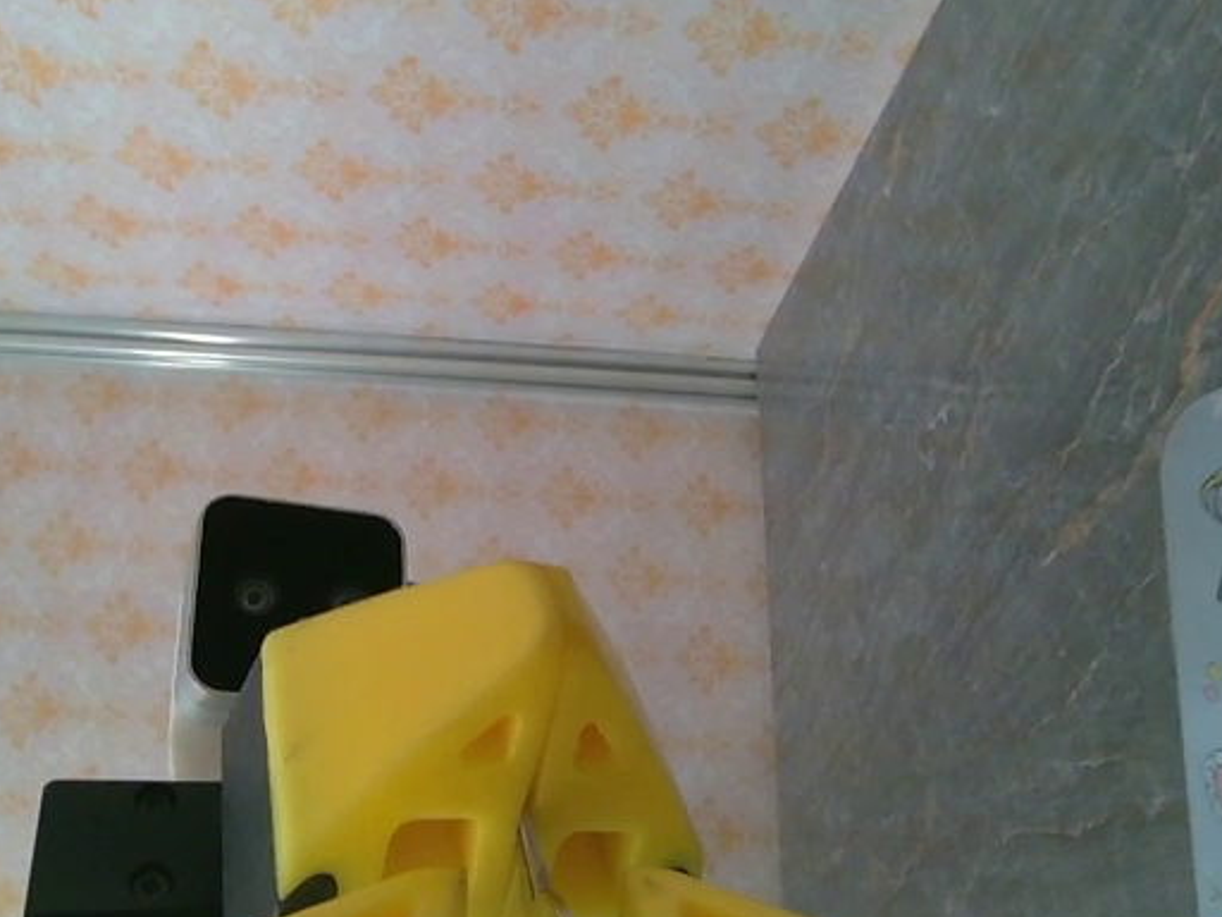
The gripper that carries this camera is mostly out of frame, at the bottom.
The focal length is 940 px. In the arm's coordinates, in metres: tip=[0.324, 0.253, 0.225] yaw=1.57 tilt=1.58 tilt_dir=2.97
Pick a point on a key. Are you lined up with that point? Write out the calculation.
Key: at (533, 865)
Where the gripper would land if lowered straight down: (548, 909)
Error right in the image ~ 0.000 m
Error up in the image ~ 0.006 m
Image right, in the arm's axes = (cos(yaw), sin(yaw)) = (cos(1.57), sin(1.57)) = (0.001, 1.000)
Image up, in the arm's axes = (-sin(yaw), cos(yaw)) = (-1.000, 0.001)
Move = error right * image right + error up * image up = 0.000 * (0.001, 1.000) + 0.006 * (-1.000, 0.001) = (-0.006, 0.000) m
Target = tip + move = (0.324, 0.253) + (-0.006, 0.000) = (0.318, 0.253) m
Length of the move = sqrt((-0.006)**2 + 0.000**2) = 0.006 m
Lined up (within 0.02 m)? 0.006 < 0.02, so yes
